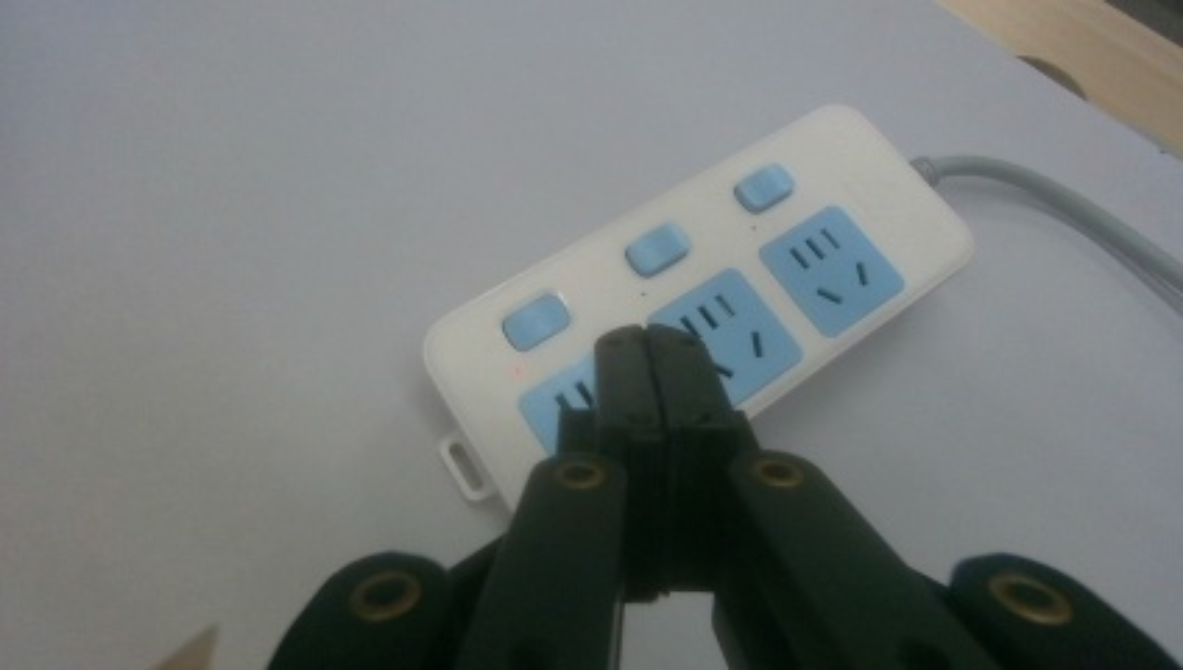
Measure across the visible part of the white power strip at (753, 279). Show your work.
Real span ~ 17.6 cm
Endpoints: (442, 448), (928, 185)
Span in pixels = sqrt((928 - 442)**2 + (448 - 185)**2) = 553 px
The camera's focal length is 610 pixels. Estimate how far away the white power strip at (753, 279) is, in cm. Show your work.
Depth = focal length * real span / span in pixels = 610 * 17.6 / 553 = 19.4 cm
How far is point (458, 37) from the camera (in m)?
0.241
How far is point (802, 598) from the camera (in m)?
0.054
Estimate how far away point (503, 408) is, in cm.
16.1
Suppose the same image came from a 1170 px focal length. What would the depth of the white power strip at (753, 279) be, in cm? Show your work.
Depth = focal length * real span / span in pixels = 1170 * 17.6 / 553 = 37.2 cm
